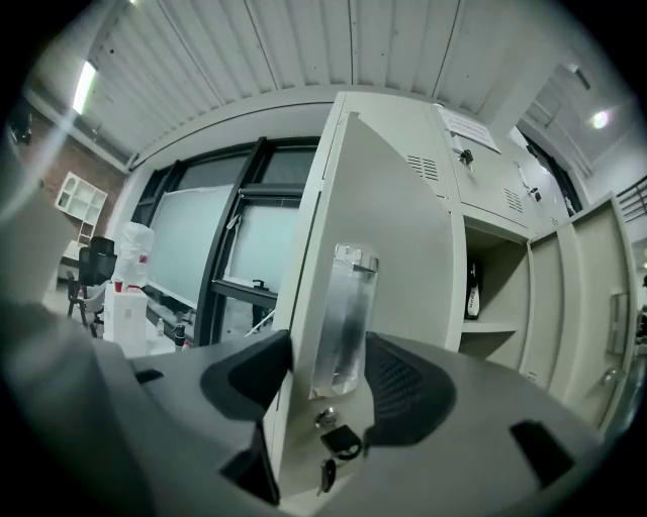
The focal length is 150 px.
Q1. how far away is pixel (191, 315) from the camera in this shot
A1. 118.5 cm

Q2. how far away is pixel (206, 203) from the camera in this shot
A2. 132.7 cm

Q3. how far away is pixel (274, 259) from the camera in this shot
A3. 110.1 cm

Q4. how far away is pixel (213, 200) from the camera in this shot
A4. 131.9 cm

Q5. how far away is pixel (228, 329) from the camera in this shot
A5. 123.7 cm

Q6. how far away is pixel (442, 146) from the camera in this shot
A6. 27.8 cm

